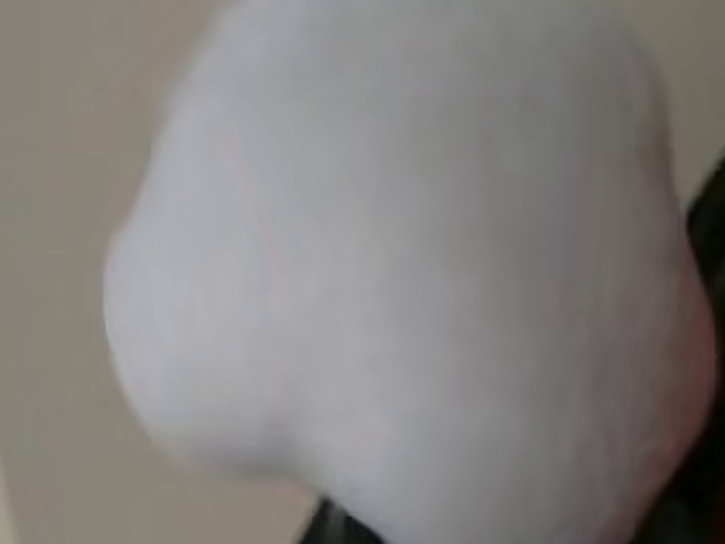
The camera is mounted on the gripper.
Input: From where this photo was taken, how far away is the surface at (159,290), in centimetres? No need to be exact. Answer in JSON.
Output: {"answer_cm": 7}
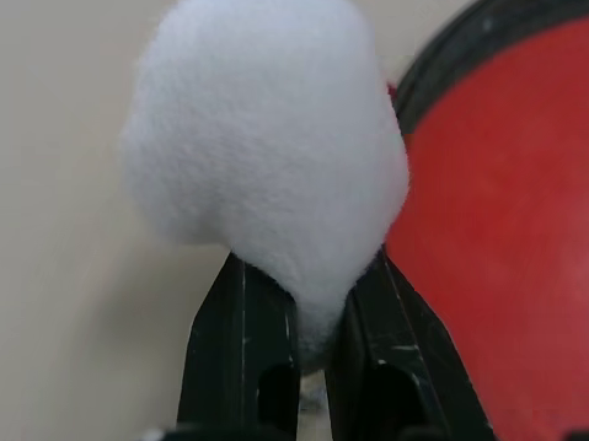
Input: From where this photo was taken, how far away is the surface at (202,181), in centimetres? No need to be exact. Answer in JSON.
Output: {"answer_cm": 7}
